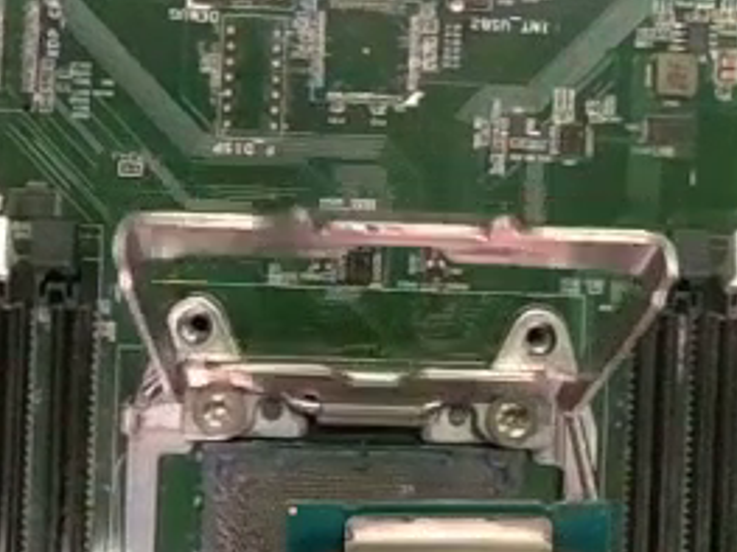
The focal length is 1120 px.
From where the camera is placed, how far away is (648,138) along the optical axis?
184 mm

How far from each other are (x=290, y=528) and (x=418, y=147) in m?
0.07

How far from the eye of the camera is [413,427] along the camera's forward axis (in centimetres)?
18.1

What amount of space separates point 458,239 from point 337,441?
3.8cm

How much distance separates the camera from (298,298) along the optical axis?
18.2 cm

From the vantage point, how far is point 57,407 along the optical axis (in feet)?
0.59

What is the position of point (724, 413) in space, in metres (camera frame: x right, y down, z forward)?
(0.058, 0.022, 0.183)

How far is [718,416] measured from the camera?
7.20 inches

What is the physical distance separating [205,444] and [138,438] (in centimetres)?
1.1

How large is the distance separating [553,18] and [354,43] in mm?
33

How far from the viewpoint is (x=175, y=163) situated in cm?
18.1

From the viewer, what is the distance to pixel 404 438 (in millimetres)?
181

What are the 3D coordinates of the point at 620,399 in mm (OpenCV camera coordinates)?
(42, 20, 184)

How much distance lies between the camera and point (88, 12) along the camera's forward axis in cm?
17.9

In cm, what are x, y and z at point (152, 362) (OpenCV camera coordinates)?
(-3.5, 1.4, 18.0)

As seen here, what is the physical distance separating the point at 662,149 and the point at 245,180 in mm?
69

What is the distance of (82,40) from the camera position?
179 mm

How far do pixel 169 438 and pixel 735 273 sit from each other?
92mm
